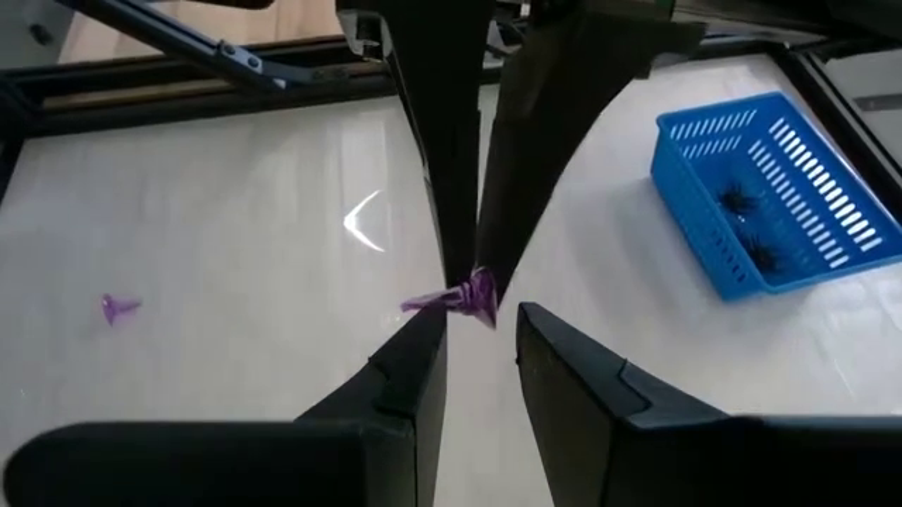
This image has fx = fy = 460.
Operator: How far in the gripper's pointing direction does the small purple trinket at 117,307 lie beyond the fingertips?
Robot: about 0.199 meters
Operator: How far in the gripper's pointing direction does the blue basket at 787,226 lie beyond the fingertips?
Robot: about 0.249 meters
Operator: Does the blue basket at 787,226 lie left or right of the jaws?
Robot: right
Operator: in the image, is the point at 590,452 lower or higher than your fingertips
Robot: lower
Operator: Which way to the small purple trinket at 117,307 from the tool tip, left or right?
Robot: left
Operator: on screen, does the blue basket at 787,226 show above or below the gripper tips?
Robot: above
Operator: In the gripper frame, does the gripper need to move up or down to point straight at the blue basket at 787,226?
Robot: down
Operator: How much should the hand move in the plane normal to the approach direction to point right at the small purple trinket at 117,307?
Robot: 0.253 meters left; 0.098 meters down
